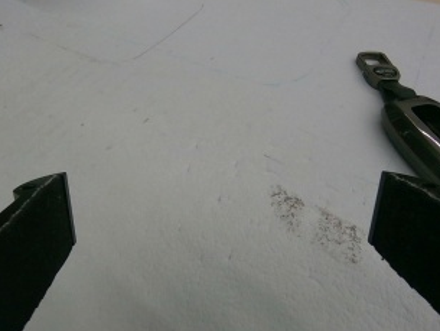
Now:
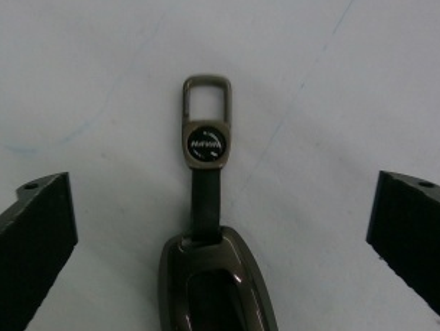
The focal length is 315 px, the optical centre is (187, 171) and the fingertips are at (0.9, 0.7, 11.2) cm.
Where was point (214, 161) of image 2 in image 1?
[392, 77]
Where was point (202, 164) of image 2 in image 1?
[386, 78]
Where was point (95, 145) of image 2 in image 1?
[314, 82]
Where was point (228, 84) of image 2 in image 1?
[383, 54]
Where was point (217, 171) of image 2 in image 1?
[395, 81]
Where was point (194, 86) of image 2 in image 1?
[364, 56]
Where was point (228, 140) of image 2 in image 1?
[396, 70]
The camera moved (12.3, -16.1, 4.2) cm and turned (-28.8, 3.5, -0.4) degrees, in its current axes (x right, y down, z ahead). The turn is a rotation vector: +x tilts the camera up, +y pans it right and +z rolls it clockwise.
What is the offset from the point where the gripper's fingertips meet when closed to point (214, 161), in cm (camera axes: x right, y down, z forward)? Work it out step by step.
Match in image 1: (392, 77)
Lens distortion: small
Without the rotation = (392, 77) rotated by (28.8, -3.5, 0.4) degrees = (432, -135)
Parallax in y = -135 − 161 = -296 px
Pixels from centre = -135 − 171 = -306 px
Depth = (focal length × move down − pixels from centre × move ahead) ÷ parallax = (315 × (-16.1) − (-306) × 4.2) ÷ (-296) = (-5071.5 − (-1285.2)) ÷ (-296) = -3786.3 ÷ (-296) = 12.8 cm
Right of the camera = (x − centre x) × depth ÷ focal length = (214 − 187) × 12.8 ÷ 315 = 1.1 cm
Down from the camera = (y − centre y) × depth ÷ focal length = (161 − 171) × 12.8 ÷ 315 = -0.4 cm
From the fingertips = (right, down, depth) − fingertips = (1.1, -0.4, 12.8) − (0.9, 0.7, 11.2) = (0.2, -1.1, 1.6) cm
Between the fingers? no
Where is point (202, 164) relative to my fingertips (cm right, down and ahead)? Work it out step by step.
Match in image 1: (386, 78)
Lens distortion: small
Without the rotation = (386, 78) rotated by (28.8, -3.5, 0.4) degrees = (424, -134)
Parallax in y = -134 − 164 = -298 px
Pixels from centre = -134 − 171 = -305 px
Depth = (focal length × move down − pixels from centre × move ahead) ÷ parallax = (315 × (-16.1) − (-305) × 4.2) ÷ (-298) = (-5071.5 − (-1281)) ÷ (-298) = -3790.5 ÷ (-298) = 12.7 cm
Right of the camera = (x − centre x) × depth ÷ focal length = (202 − 187) × 12.7 ÷ 315 = 0.6 cm
Down from the camera = (y − centre y) × depth ÷ focal length = (164 − 171) × 12.7 ÷ 315 = -0.3 cm
From the fingertips = (right, down, depth) − fingertips = (0.6, -0.3, 12.7) − (0.9, 0.7, 11.2) = (-0.3, -1.0, 1.5) cm
Between the fingers? no
